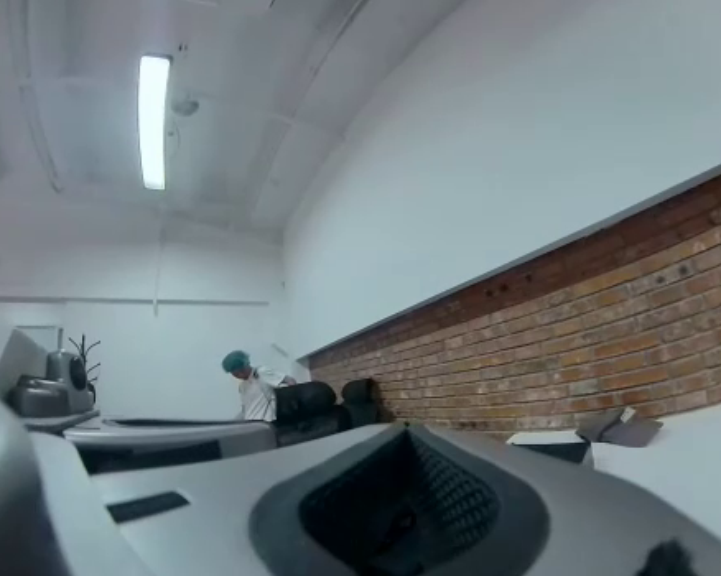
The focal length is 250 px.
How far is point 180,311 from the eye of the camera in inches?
98.26

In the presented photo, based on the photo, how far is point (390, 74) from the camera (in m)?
1.524

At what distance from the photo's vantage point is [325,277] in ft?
6.942

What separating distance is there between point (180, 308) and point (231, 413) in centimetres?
123.1

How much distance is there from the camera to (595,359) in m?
0.602

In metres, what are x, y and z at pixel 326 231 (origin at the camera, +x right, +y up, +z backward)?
(-0.294, 0.485, -2.144)

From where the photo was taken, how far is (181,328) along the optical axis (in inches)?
96.08

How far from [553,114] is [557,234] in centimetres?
46.7

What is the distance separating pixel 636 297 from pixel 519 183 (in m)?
0.575

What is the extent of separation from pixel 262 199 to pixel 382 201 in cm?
186.0

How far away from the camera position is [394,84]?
1480 mm

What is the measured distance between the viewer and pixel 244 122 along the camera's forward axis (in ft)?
6.194

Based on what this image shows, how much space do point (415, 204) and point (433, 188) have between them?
135 mm

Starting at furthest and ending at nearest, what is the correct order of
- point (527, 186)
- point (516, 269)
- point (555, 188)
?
point (516, 269) > point (527, 186) > point (555, 188)

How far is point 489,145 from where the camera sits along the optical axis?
868mm

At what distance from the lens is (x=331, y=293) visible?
1995mm

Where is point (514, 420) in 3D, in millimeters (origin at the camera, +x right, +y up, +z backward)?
(632, -563, -834)

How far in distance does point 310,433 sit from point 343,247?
126.0 cm

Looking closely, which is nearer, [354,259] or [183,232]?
[354,259]

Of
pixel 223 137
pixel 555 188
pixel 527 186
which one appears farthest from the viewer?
pixel 223 137

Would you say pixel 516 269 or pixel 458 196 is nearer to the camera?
pixel 516 269

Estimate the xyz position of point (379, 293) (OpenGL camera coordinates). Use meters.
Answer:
(0.109, -0.034, -1.456)
